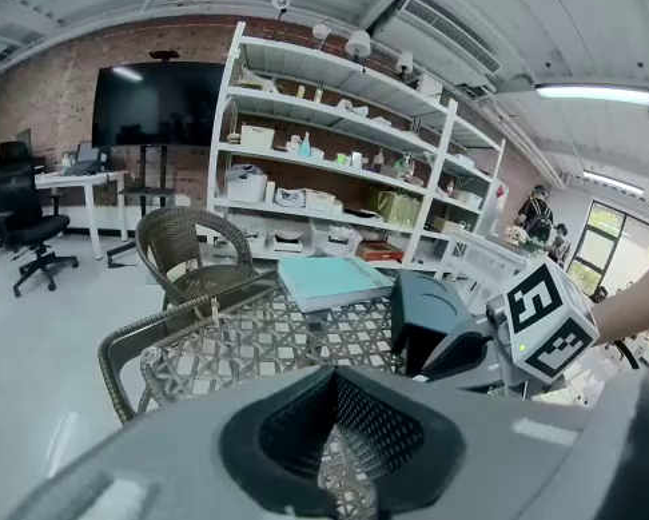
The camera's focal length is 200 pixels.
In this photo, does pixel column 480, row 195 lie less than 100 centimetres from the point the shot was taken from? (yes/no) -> no
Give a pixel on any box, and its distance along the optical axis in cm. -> column 434, row 310, 34 centimetres
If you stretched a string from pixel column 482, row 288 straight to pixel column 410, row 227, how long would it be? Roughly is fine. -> 95 centimetres
